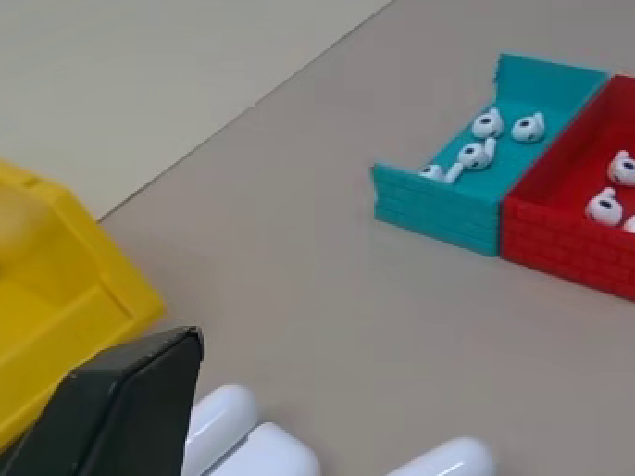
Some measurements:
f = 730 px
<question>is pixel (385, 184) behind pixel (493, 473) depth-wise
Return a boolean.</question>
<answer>True</answer>
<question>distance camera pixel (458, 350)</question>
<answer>Approximately 29cm.</answer>
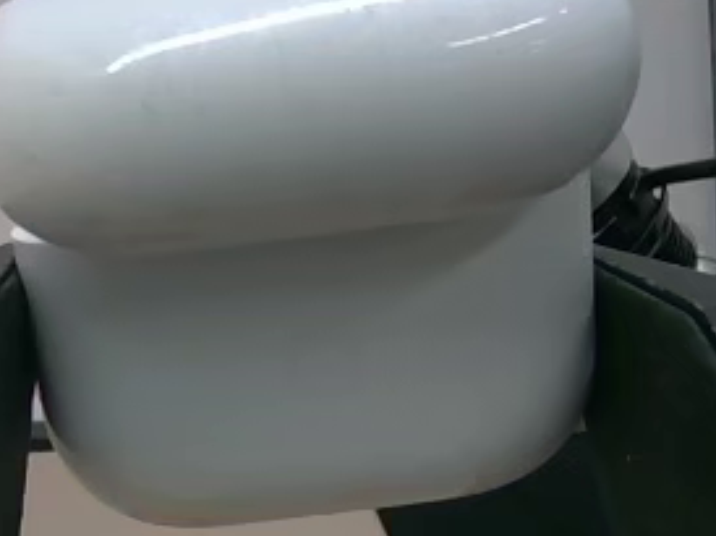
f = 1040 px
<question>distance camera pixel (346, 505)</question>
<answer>Approximately 10cm.</answer>
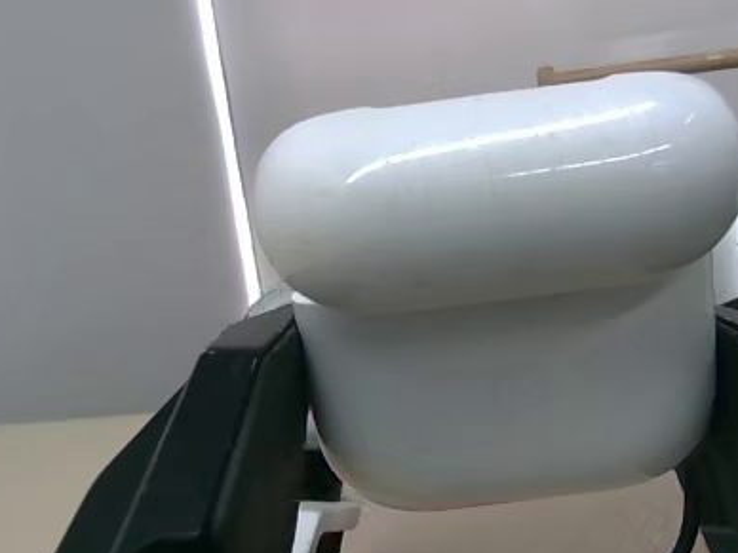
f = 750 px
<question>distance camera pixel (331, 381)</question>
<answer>Approximately 9cm.</answer>
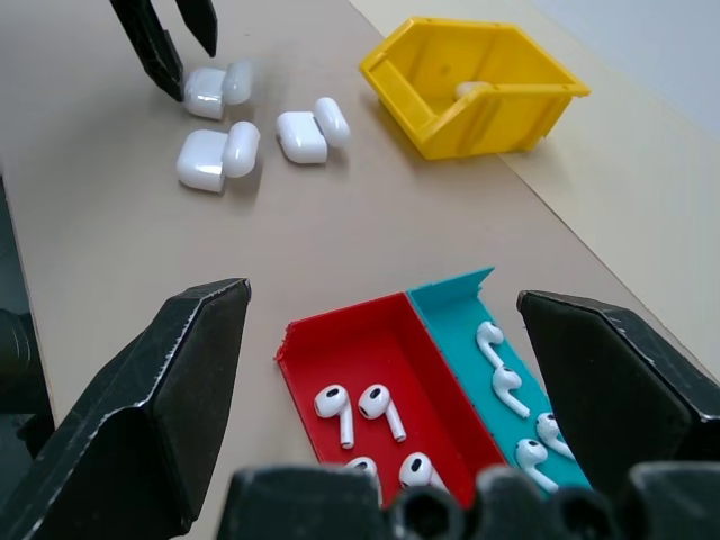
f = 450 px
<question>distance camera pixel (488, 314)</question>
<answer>Approximately 29cm.</answer>
